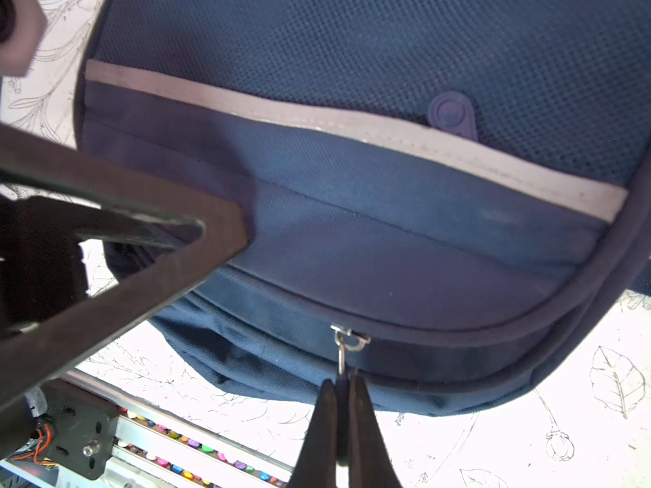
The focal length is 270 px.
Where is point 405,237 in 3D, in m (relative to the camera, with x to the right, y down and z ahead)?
(0.024, -0.002, 0.082)

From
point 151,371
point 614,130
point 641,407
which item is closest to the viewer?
point 614,130

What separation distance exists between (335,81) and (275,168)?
31 millimetres

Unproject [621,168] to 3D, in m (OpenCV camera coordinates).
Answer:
(0.071, -0.017, 0.062)

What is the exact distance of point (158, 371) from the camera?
269 millimetres

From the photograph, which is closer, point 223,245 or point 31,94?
point 223,245

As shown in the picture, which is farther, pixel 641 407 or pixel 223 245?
pixel 641 407

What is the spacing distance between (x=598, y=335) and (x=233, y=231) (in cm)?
25.0

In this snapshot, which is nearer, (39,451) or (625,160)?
(625,160)

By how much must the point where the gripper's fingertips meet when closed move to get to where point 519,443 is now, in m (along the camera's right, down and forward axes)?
(0.142, 0.092, 0.106)

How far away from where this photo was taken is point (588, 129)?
2.45 inches

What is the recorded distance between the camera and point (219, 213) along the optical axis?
3.51 inches

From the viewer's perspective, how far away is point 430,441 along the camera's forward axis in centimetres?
21.6

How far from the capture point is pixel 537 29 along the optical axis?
6.6cm

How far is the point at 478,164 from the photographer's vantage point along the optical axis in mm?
69

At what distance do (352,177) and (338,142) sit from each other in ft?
0.035

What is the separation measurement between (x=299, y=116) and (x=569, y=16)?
0.243ft

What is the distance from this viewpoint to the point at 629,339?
0.594ft

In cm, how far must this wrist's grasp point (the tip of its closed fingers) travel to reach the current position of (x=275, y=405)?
17.6

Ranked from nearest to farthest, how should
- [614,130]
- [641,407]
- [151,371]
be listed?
[614,130], [641,407], [151,371]

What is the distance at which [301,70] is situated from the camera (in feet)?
0.272

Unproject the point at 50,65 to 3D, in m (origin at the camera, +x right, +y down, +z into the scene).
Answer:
(-0.262, -0.160, 0.275)

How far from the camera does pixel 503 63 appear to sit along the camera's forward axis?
68 millimetres

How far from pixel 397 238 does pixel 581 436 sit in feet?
0.776

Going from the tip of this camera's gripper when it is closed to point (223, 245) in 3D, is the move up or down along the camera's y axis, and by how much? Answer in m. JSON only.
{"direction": "up", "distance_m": 0.048}

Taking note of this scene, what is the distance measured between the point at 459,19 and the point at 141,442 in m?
0.379

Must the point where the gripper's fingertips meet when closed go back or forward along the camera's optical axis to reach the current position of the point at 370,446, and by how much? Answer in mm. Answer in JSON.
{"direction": "back", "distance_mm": 30}
